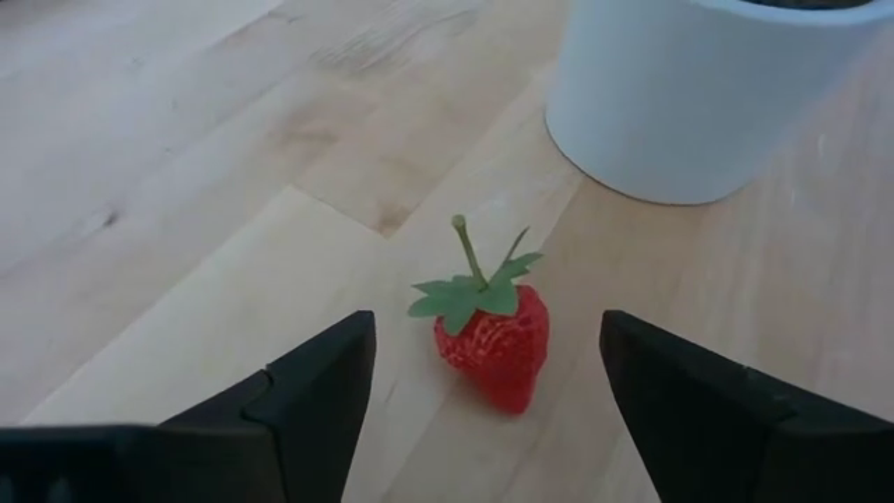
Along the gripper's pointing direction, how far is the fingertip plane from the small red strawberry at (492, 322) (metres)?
0.005 m
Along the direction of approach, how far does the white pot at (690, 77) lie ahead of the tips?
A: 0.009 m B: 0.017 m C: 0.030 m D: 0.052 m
D
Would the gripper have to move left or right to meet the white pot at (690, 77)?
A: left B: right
B
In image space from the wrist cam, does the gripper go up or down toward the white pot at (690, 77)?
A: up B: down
A
